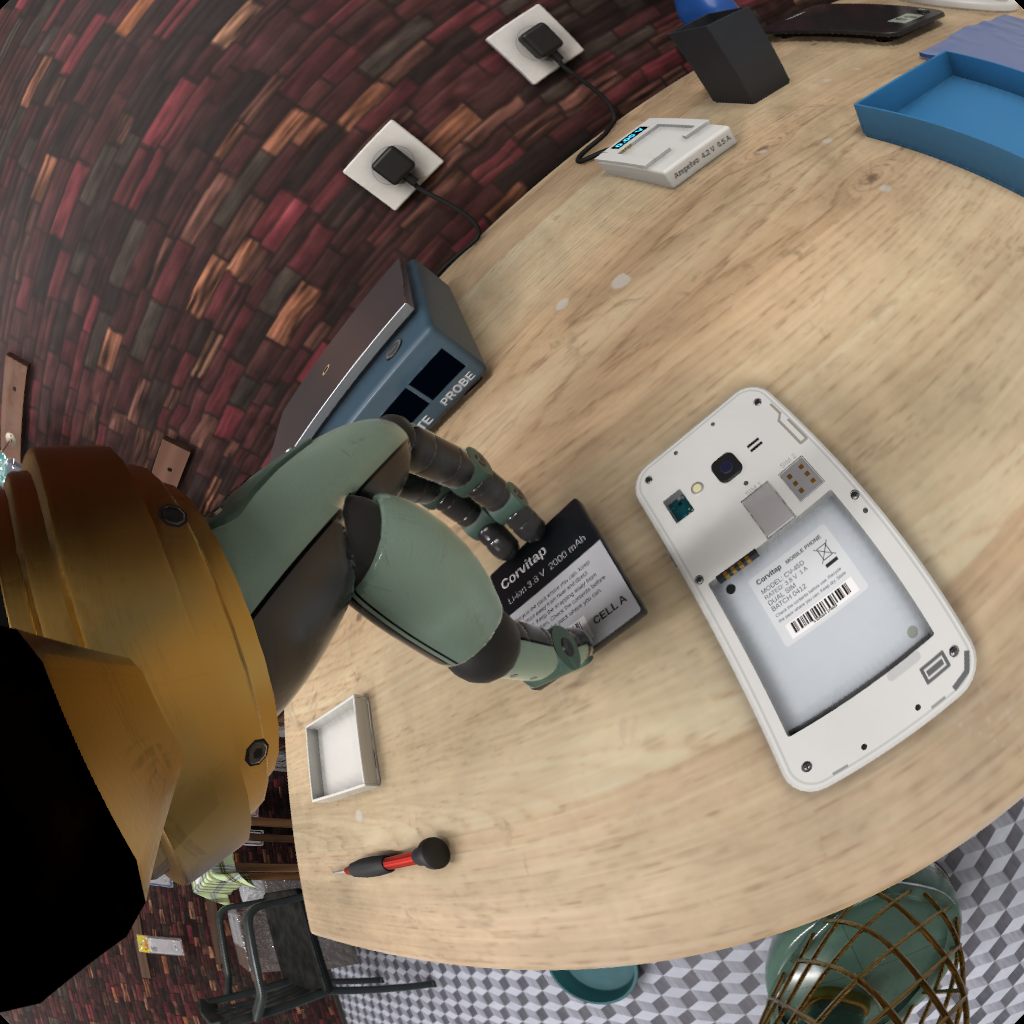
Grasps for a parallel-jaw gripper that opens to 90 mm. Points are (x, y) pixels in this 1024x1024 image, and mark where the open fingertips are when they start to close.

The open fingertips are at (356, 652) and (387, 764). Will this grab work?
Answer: No

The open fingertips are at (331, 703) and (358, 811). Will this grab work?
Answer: Yes

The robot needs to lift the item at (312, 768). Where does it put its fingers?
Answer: [[337, 699], [350, 812]]

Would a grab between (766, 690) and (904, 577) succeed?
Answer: No

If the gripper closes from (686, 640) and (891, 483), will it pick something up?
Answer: Yes

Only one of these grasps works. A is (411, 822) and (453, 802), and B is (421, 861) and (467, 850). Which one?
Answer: B

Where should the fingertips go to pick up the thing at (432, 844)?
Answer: [[432, 823], [451, 879]]

